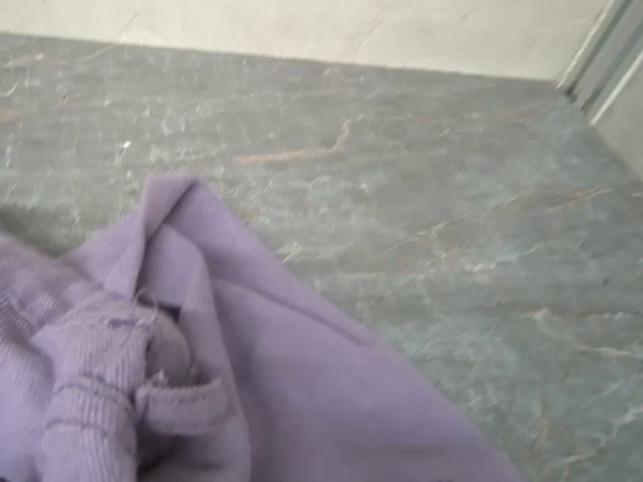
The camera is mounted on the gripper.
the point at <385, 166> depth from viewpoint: 0.313 metres.
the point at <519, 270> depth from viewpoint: 0.267 metres.
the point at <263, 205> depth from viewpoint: 0.259 metres.
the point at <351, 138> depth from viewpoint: 0.328 metres.
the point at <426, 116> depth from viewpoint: 0.372 metres.
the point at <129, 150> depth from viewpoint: 0.270 metres.
